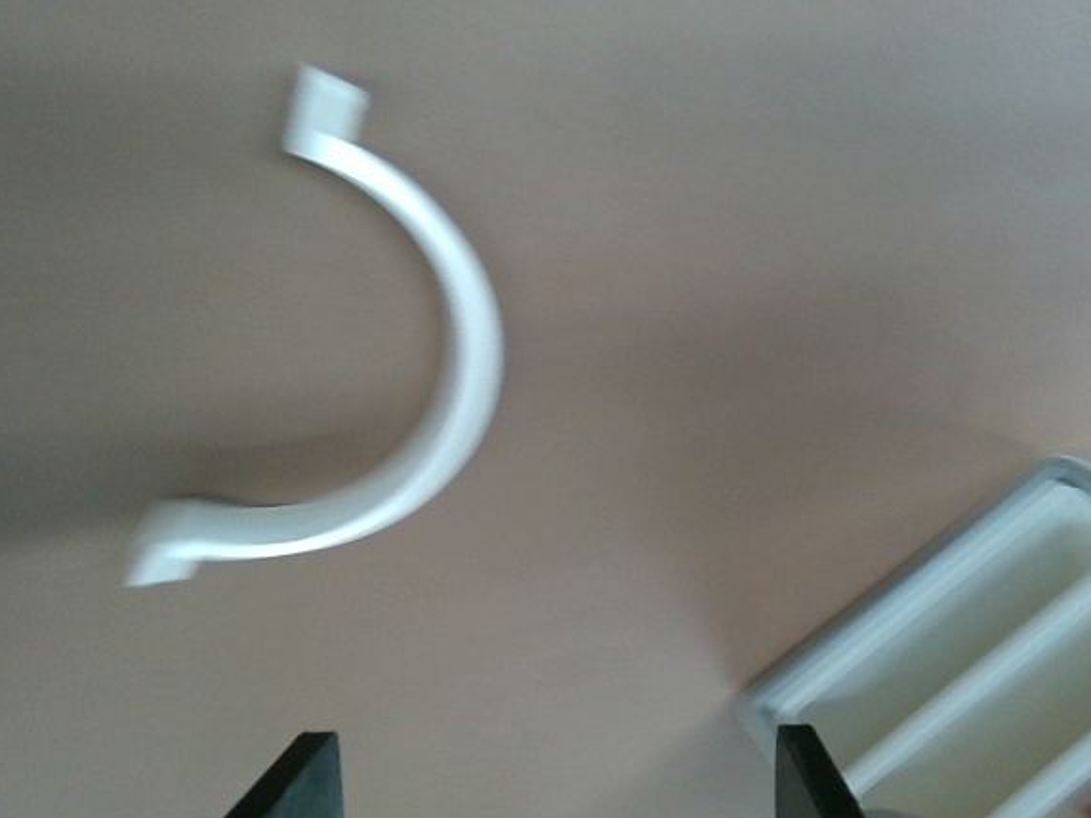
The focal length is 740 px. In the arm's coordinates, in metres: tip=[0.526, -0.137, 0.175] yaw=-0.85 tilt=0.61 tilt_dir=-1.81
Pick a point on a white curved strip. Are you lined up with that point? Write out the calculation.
White curved strip: pixel (185, 532)
Going straight down, the gripper lands at: (417, 398)
Gap right in the image ≈ -0.096 m
Gap up in the image ≈ -0.030 m
Image right, in the arm's axes = (cos(yaw), sin(yaw)) = (cos(-0.85), sin(-0.85)) = (0.660, -0.751)
Image up, in the arm's axes = (-sin(yaw), cos(yaw)) = (0.751, 0.660)
Move = gap right * image right + gap up * image up = -0.096 * (0.660, -0.751) + (-0.030) * (0.751, 0.660) = (-0.086, 0.052) m
Goal = tip + move = (0.526, -0.137) + (-0.086, 0.052) = (0.440, -0.085) m
Distance to move = sqrt((-0.086)^2 + 0.052^2) = 0.100 m
Lined up (within 0.02 m)? 0.100 >= 0.02, so no
